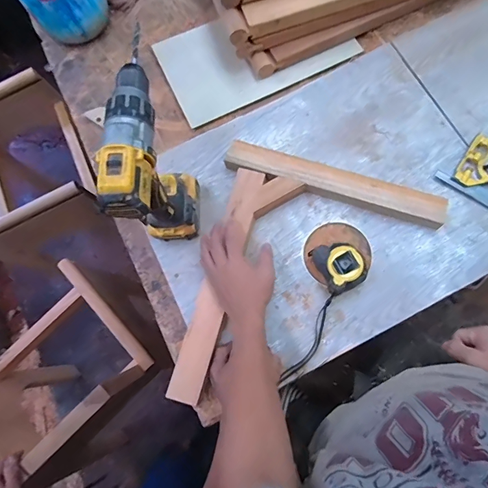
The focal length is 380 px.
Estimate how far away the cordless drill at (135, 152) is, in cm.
58.6
